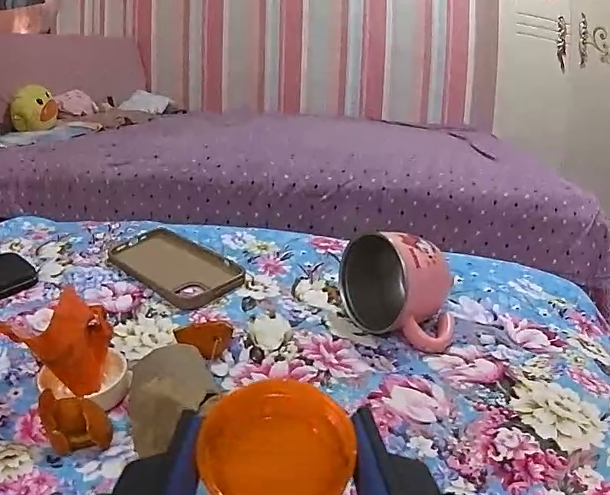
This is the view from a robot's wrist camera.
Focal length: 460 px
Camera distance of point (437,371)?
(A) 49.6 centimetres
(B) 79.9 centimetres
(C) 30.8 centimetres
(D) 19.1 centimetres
C
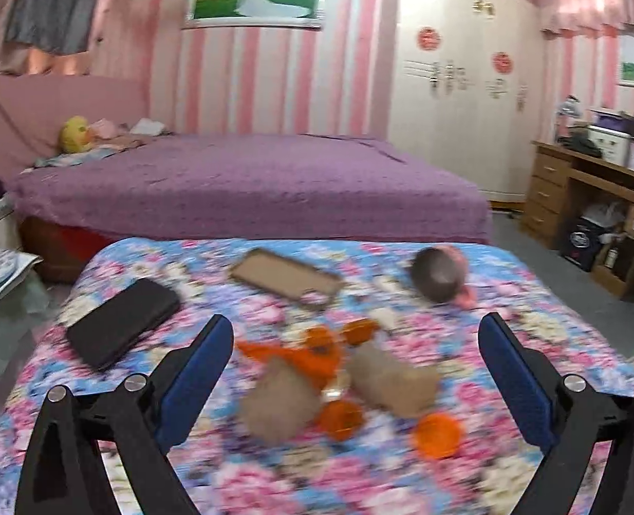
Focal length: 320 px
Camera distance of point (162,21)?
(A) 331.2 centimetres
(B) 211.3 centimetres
B
